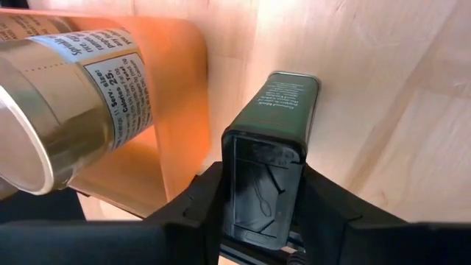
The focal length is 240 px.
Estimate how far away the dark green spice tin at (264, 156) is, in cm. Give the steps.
Physical span ~ 2.9 cm
Edge pixels: (222, 148), (303, 164)
Span in the image = sqrt((303 - 222)**2 + (164 - 148)**2) = 83 px
Depth = focal length * physical span / span in the image = 240 * 2.9 / 83 = 8.4 cm
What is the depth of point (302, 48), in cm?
13.6
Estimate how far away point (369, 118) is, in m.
0.14
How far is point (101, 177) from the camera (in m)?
0.20
